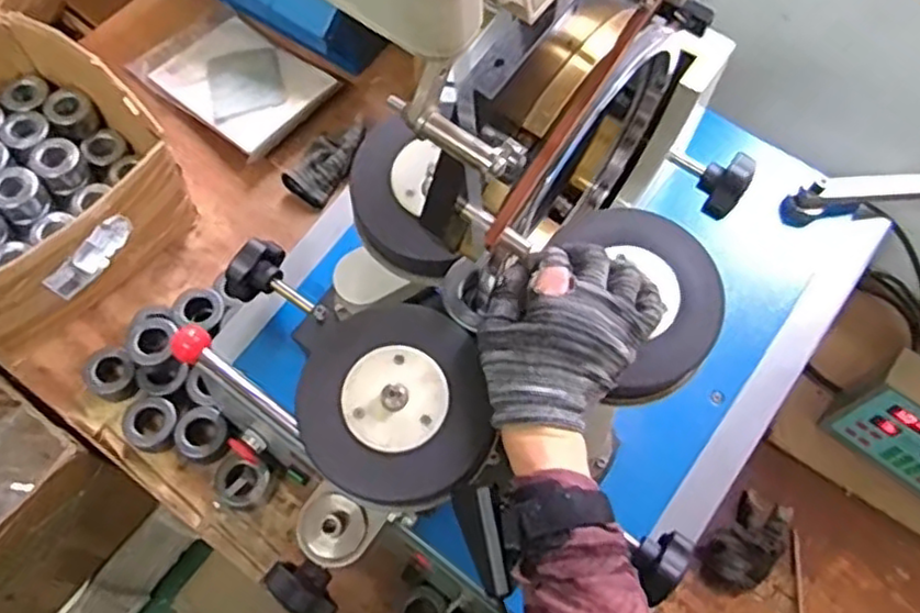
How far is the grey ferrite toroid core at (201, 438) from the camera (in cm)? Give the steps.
Opposite edges: (201, 405), (201, 464)
Physical size ≈ 7.0 cm
Size in pixels = 464 - 405 = 59 px
Focal length ≈ 730 px
Distance from the camera = focal length × physical size / size in pixels = 730 × 7.0 / 59 = 86.6 cm
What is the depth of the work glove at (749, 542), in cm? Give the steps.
Opposite edges: (779, 504), (713, 590)
Physical size ≈ 12.4 cm
Size in pixels = √((779 - 713)² + (590 - 504)²) = 108 px
Distance from the camera = focal length × physical size / size in pixels = 730 × 12.4 / 108 = 83.8 cm
